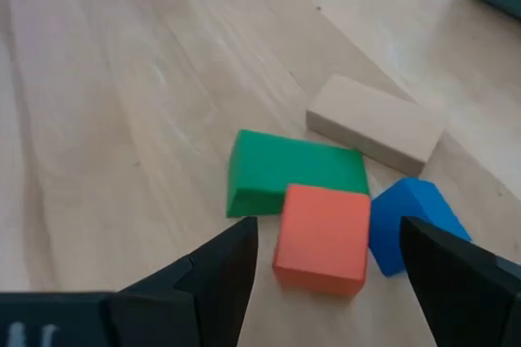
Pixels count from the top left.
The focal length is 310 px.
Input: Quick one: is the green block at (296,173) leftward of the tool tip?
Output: Yes
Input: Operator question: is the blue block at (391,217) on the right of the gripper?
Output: Yes
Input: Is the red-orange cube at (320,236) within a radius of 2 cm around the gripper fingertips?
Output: Yes
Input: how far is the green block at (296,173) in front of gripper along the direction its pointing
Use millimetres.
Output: About 27 mm
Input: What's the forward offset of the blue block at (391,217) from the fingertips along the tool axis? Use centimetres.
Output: About 1.2 cm
